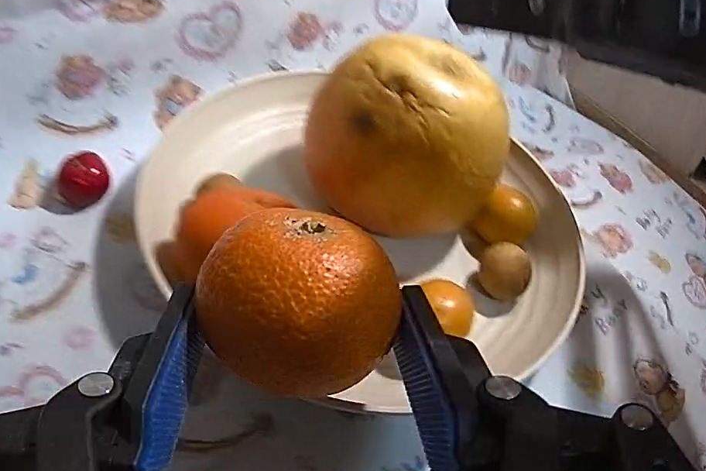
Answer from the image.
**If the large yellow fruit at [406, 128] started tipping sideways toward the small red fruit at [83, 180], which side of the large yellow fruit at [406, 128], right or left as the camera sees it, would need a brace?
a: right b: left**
b

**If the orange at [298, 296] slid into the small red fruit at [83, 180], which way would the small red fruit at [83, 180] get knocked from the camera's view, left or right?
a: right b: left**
b

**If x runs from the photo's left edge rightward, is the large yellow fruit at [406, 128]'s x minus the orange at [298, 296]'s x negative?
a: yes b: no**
b

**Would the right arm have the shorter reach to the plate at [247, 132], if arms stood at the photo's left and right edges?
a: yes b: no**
b

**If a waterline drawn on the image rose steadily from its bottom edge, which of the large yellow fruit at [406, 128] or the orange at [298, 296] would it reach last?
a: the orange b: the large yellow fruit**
b

